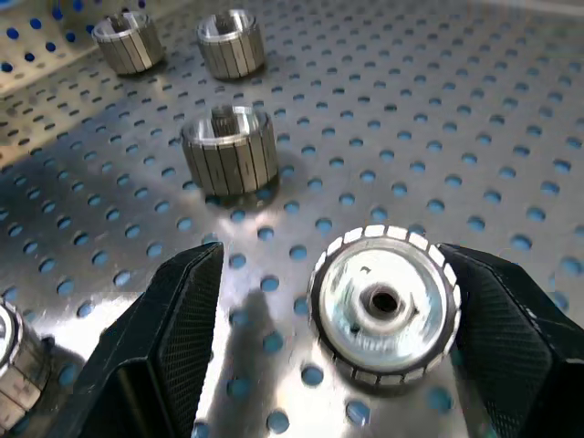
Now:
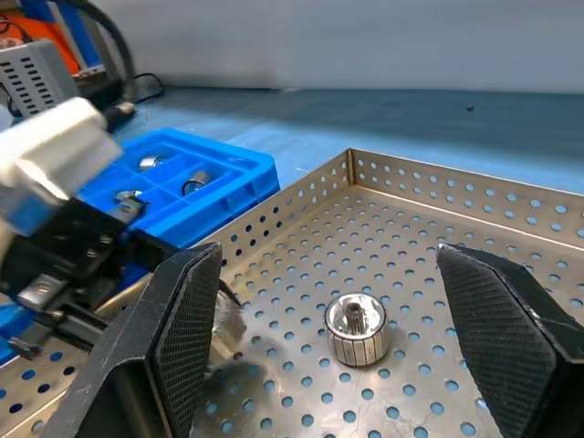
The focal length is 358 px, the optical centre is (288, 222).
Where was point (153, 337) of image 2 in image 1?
on the gripper
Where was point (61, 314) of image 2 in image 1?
out of view
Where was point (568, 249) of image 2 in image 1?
out of view
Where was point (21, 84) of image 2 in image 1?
out of view
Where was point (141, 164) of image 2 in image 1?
out of view
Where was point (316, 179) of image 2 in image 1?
out of view
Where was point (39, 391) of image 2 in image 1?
out of view
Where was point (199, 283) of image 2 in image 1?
on the gripper
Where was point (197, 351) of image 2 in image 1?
on the gripper
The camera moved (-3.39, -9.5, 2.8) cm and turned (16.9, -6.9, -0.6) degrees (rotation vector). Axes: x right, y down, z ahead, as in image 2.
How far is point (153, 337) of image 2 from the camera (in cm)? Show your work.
Same point in image 1: it moves with the camera, so can't triangulate
Depth by eye ≈ 6.2 cm
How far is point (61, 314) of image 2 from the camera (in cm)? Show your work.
Same point in image 1: out of view, so can't triangulate
Depth by eye ≈ 15.0 cm
